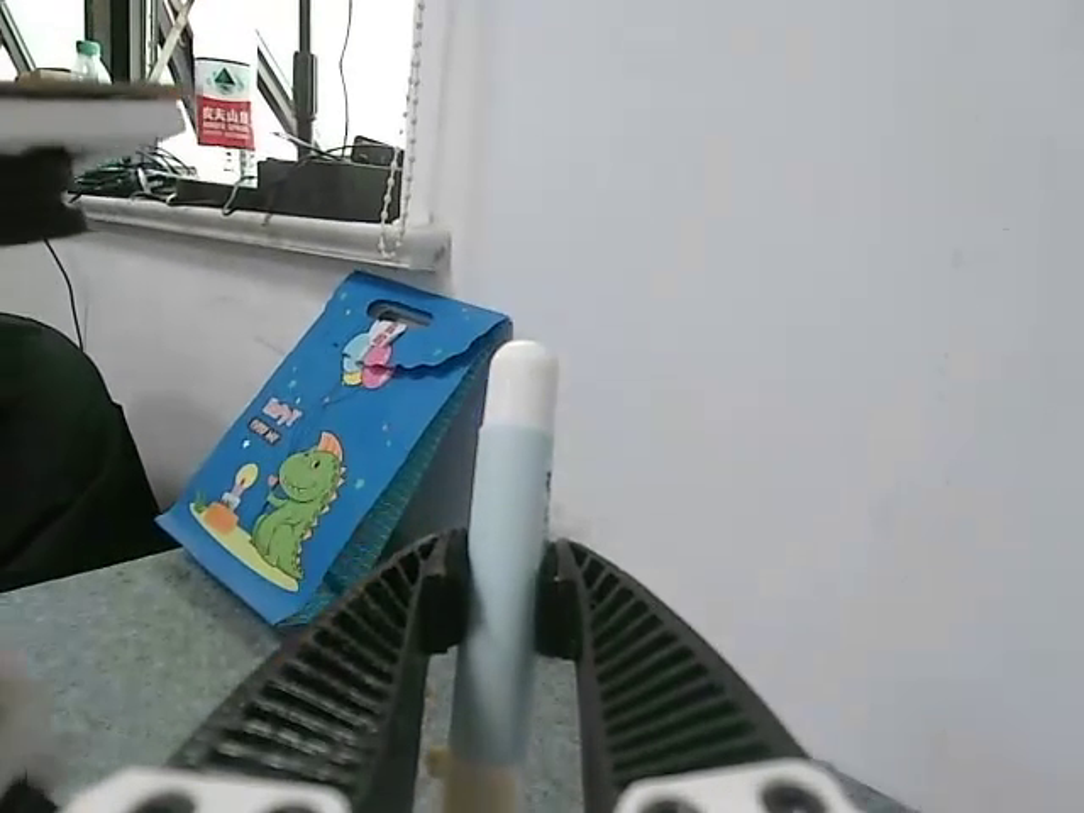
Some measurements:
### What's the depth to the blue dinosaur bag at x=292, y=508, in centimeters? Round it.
about 56 centimeters

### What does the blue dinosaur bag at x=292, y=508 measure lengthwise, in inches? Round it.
about 10 inches

